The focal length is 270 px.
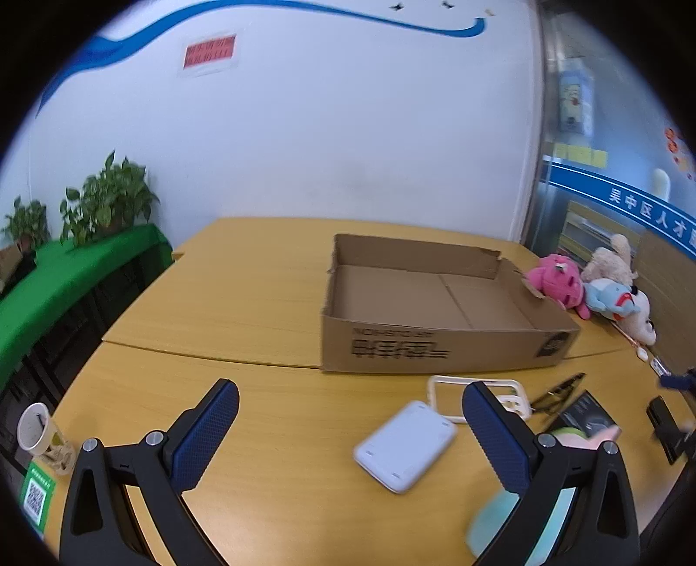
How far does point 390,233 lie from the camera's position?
91.9cm

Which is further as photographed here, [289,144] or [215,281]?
[289,144]

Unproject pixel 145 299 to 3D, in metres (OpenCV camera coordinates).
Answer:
(-0.424, -0.002, 0.441)

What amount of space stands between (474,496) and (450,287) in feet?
1.51

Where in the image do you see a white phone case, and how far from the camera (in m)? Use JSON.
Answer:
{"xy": [448, 392], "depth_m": 0.329}

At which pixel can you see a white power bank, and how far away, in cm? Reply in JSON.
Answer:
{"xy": [404, 443], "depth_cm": 23.8}

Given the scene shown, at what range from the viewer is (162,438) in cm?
6.0

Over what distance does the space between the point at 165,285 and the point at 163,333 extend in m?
0.18

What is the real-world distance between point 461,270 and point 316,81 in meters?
0.84

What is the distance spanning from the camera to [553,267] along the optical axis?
1.856ft

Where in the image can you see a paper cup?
(34, 428)

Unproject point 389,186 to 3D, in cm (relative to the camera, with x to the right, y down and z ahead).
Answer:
(15.9, -44.4, 97.1)

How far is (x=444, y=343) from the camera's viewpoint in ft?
1.05

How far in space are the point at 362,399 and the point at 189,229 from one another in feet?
3.57

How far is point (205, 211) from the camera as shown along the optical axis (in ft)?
3.17

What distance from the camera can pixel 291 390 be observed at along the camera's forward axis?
0.32 m

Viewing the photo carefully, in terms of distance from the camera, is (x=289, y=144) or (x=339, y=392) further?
(x=289, y=144)

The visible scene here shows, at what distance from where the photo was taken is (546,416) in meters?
0.28

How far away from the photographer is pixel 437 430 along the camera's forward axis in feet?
0.82

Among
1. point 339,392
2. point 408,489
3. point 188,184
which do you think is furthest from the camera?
point 188,184

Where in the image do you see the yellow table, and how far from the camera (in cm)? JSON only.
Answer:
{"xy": [244, 296], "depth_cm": 48.7}
